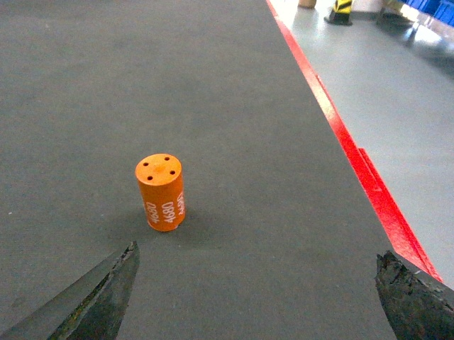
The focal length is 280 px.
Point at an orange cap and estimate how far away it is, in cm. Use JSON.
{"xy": [158, 171], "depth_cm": 27.8}
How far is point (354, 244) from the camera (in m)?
0.33
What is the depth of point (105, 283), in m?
0.08
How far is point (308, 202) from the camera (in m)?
0.37
